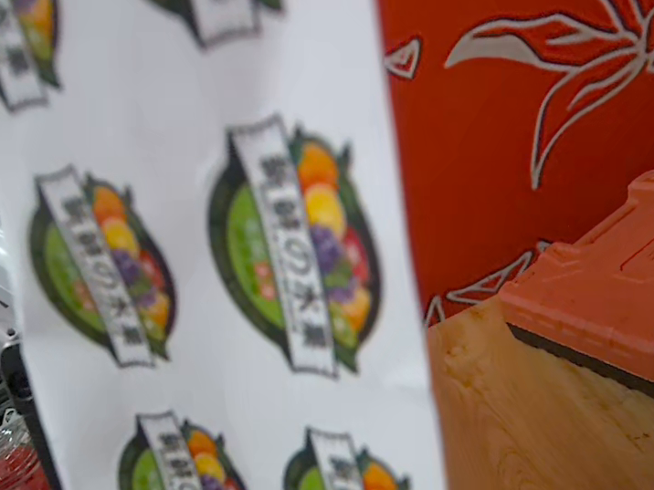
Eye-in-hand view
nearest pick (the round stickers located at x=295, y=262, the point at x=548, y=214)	The round stickers located at x=295, y=262
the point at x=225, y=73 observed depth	65mm
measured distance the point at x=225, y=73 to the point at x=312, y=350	28mm
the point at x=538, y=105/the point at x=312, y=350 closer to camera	The point at x=312, y=350
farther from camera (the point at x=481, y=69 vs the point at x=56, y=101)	The point at x=481, y=69
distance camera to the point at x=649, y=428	457mm
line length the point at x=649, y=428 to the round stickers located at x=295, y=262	478mm
